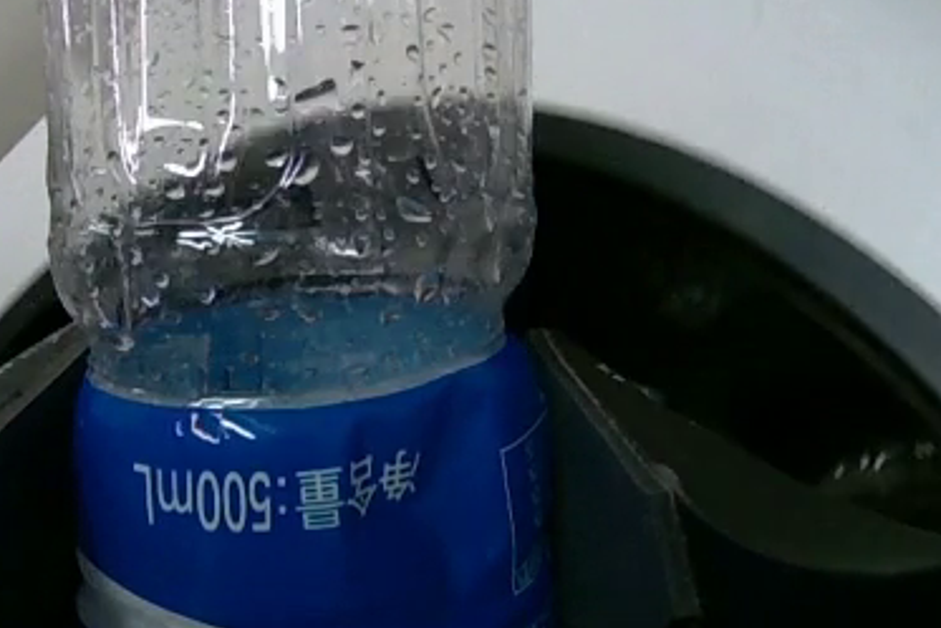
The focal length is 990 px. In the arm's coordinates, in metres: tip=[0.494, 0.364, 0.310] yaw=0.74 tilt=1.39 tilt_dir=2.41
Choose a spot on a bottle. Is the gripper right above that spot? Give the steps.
Bottle: at (293, 127)
Spot straight below the gripper: (324, 351)
Offset right in the picture ≈ 0.025 m (as if seen from straight overhead; perspective puts the point's pixel left of the landing spot)
Offset up in the picture ≈ 0.005 m
Picture right, in the arm's axes = (cos(yaw), sin(yaw)) = (cos(0.74), sin(0.74)) = (0.738, 0.674)
Picture up, in the arm's axes = (-sin(yaw), cos(yaw)) = (-0.674, 0.738)
Move = offset right × picture right + offset up × picture up = 0.025 × (0.738, 0.674) + 0.005 × (-0.674, 0.738) = (0.015, 0.021) m
Goal = tip + move = (0.494, 0.364) + (0.015, 0.021) = (0.509, 0.385) m
Distance to move = √(0.015² + 0.021²) = 0.026 m
Lined up (within 0.02 m)? 0.026 ≥ 0.02, so no
